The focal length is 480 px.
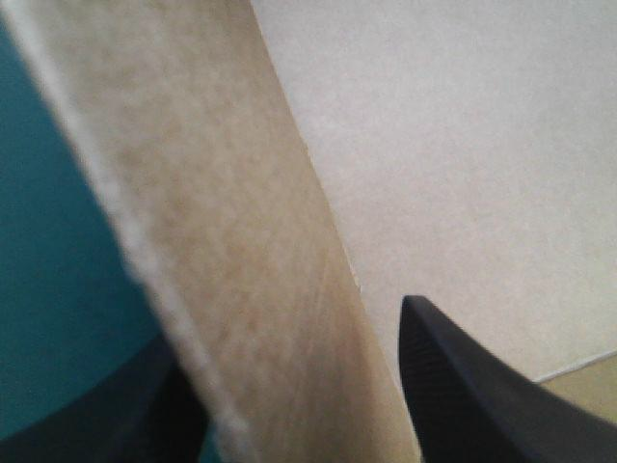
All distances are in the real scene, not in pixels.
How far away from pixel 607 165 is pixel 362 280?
0.093m

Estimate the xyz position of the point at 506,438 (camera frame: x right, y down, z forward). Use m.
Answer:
(0.026, 0.030, 0.062)

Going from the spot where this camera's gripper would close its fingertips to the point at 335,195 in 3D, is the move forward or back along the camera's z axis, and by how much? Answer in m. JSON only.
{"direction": "forward", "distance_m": 0.043}

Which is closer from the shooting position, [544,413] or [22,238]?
[544,413]

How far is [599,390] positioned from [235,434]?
0.523 feet

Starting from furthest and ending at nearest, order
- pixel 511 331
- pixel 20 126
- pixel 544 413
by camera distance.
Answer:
pixel 511 331, pixel 20 126, pixel 544 413

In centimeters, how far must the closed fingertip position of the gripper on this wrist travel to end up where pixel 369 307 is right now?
5.8

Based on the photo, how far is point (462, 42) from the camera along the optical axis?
15.4 centimetres

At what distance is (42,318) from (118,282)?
0.029m

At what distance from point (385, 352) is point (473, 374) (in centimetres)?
10.1

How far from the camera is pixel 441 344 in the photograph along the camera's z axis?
0.091 metres

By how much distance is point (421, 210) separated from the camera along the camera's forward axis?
0.166 m

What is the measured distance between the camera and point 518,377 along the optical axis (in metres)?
0.081

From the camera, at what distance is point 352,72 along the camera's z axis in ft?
0.505

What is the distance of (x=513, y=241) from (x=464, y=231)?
0.018 metres

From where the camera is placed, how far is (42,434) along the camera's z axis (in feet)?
0.213

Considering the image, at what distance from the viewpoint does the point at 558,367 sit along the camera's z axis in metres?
0.183

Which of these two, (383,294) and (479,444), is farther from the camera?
(383,294)

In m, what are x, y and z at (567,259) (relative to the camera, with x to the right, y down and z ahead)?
(0.094, 0.019, 0.173)

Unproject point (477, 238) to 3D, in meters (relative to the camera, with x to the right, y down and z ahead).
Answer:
(0.061, 0.011, 0.169)

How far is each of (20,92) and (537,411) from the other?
0.522ft

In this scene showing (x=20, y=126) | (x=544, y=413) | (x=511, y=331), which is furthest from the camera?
(x=511, y=331)

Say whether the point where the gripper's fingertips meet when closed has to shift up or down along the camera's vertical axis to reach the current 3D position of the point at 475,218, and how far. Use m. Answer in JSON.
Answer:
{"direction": "up", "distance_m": 0.028}

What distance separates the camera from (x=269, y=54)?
15.1 cm

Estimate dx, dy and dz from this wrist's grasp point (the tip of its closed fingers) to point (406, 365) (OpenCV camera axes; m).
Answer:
(0.022, 0.005, -0.008)

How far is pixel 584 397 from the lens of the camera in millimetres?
173

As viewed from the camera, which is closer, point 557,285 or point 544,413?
point 544,413
